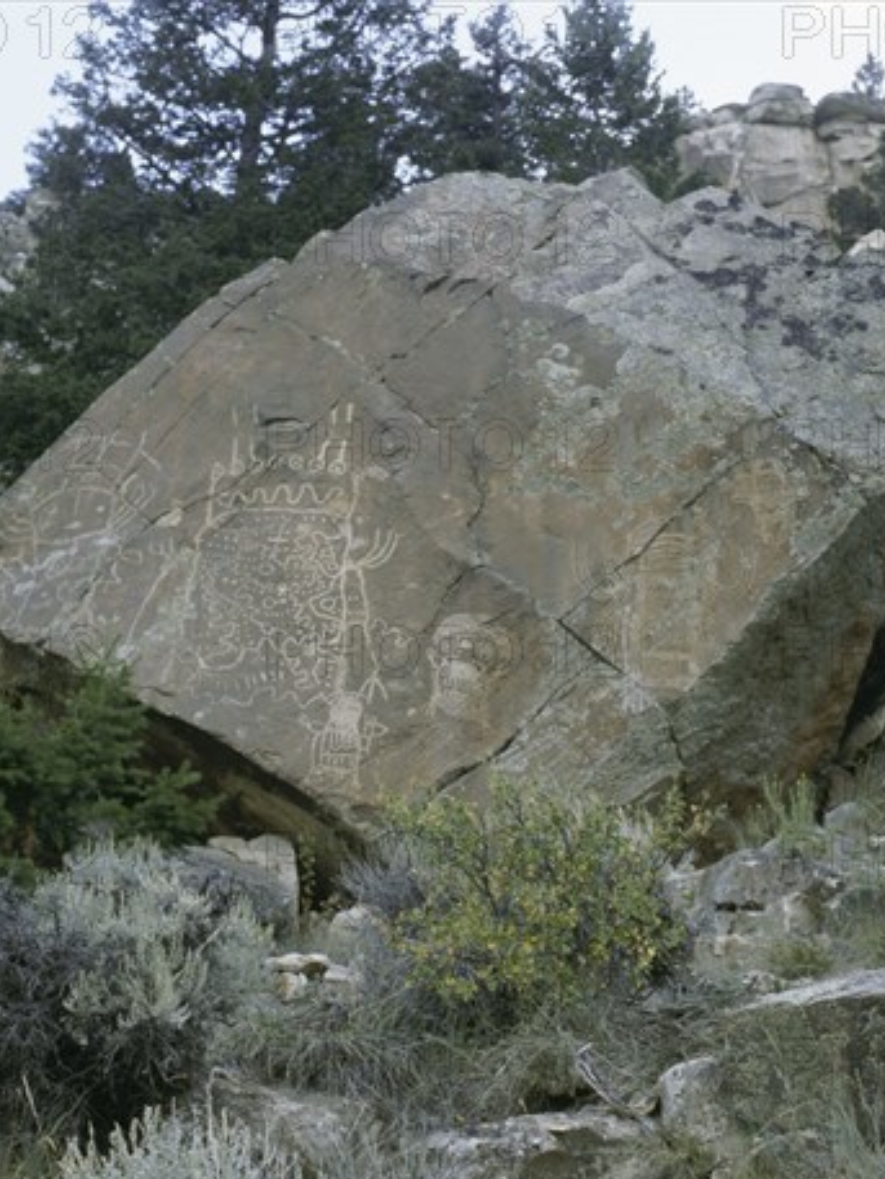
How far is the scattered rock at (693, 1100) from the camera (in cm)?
508.6
